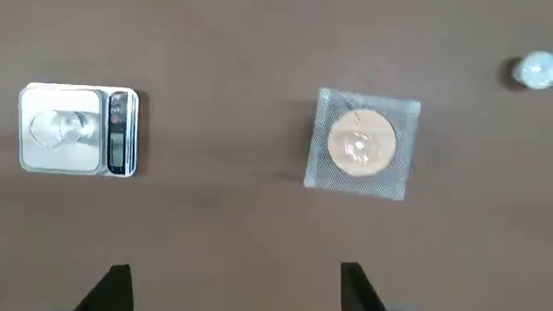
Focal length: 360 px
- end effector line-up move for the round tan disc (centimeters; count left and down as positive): [-13.4, -2.2]
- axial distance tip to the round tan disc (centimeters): 29.2
